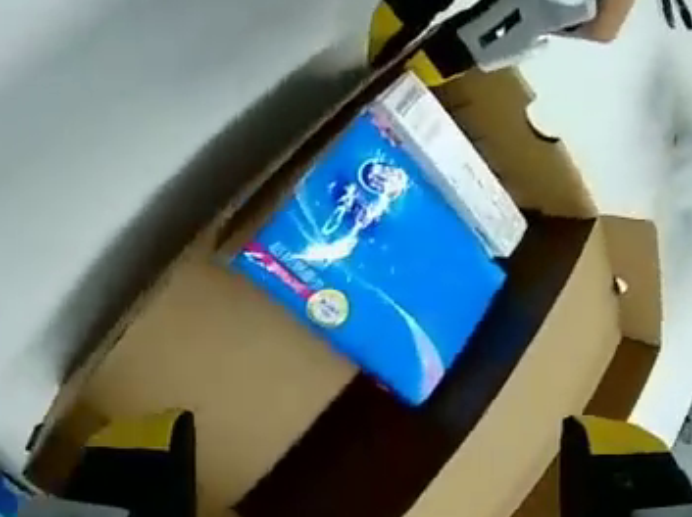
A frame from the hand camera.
Prompt: How much distance separates the camera from the blue tissue pack seen at (375,247)? A rough figure will do.
Response: The depth is 8 inches.

Prompt: Compare the depth of the spot at pixel (165,157) and the spot at pixel (545,130); which is closer to the camera?
Response: the spot at pixel (165,157)

Prompt: Say how far the blue tissue pack seen at (375,247) is from the spot at pixel (120,194). A rough figure will do.
Response: Around 5 inches.

